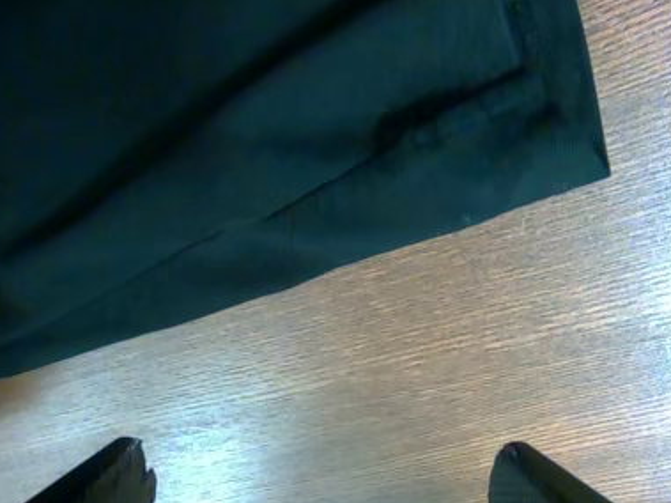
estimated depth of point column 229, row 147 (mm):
239
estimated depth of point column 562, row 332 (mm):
241
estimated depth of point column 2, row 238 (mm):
287
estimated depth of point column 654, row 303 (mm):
228
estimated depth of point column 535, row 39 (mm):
203
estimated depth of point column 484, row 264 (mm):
239
